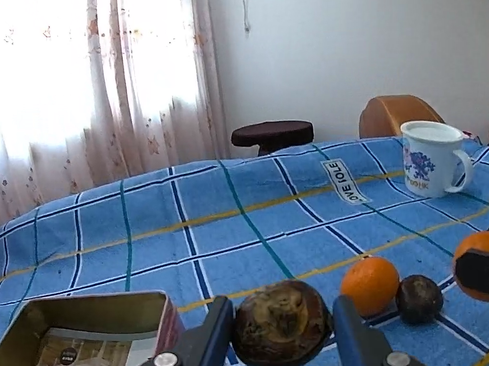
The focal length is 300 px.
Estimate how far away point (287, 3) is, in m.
1.948
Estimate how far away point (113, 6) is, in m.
1.012
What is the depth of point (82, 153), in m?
1.081
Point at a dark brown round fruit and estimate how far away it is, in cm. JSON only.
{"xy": [281, 329], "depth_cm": 10.6}
